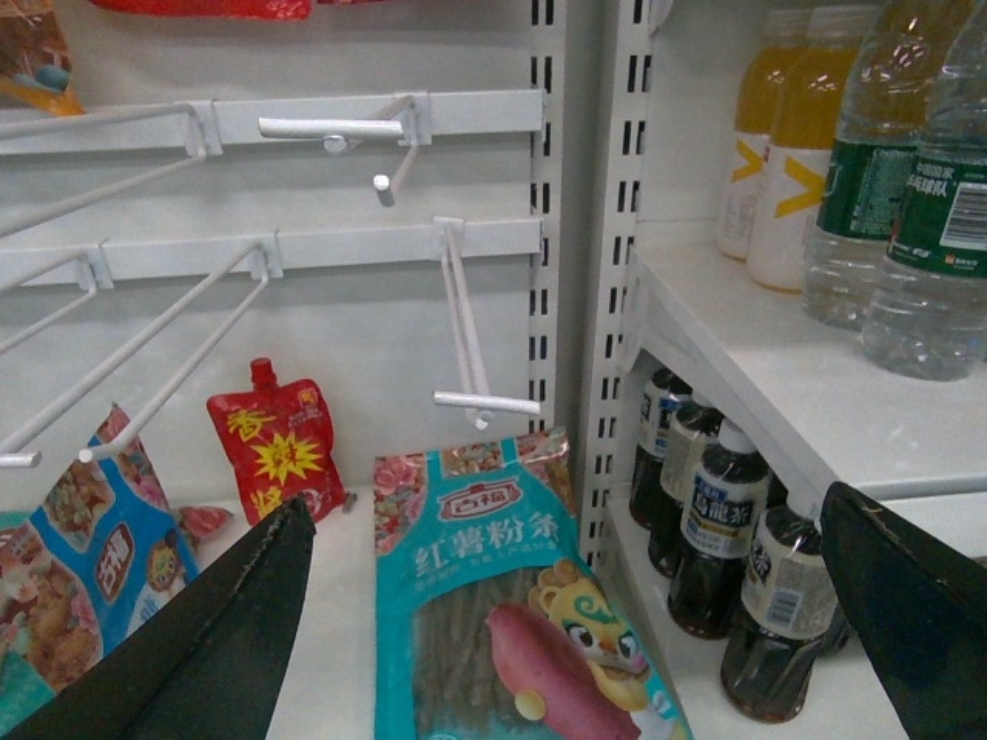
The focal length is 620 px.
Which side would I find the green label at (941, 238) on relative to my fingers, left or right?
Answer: right
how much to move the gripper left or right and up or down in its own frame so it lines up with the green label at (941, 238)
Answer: 8.4in to the right, 0.9in down
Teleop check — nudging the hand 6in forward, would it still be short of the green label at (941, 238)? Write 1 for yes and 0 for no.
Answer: 1
